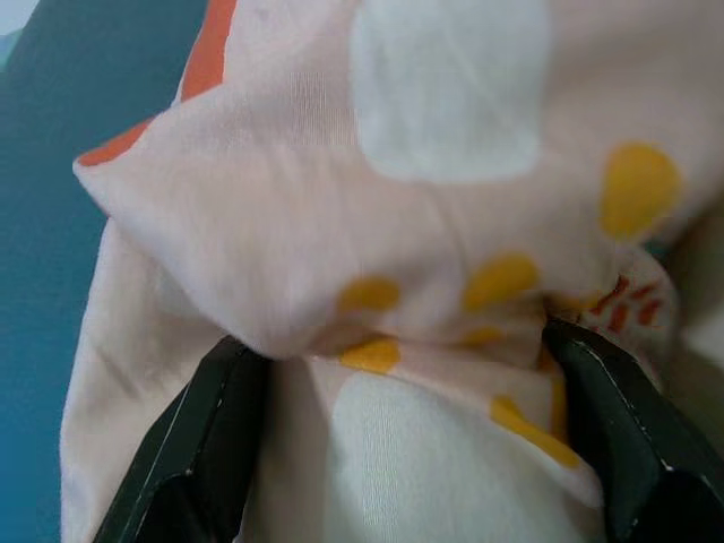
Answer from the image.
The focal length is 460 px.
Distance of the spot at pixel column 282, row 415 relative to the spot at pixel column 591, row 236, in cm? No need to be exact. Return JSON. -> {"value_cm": 6}
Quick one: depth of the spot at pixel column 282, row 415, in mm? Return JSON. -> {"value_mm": 88}
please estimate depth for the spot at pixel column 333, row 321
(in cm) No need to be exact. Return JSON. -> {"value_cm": 8}
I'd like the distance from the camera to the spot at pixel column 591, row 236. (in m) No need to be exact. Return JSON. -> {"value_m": 0.08}
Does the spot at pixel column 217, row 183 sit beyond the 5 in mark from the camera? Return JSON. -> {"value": false}
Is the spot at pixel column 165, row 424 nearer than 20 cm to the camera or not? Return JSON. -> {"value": true}
